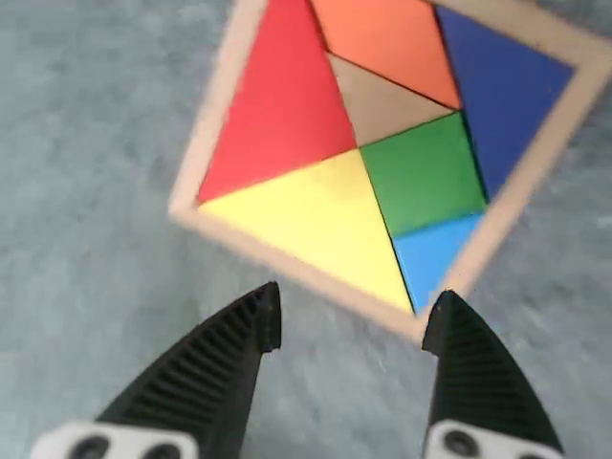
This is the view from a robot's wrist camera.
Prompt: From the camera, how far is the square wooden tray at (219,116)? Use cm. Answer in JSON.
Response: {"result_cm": 18.9}

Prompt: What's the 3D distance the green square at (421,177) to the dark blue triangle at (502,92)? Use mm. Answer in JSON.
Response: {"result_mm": 41}

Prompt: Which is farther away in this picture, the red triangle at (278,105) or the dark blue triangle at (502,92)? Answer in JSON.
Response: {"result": "red triangle"}

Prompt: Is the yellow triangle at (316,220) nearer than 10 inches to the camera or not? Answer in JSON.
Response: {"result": true}

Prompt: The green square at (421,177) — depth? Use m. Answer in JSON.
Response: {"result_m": 0.172}

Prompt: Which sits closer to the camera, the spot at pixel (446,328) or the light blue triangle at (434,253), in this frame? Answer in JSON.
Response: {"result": "spot at pixel (446,328)"}

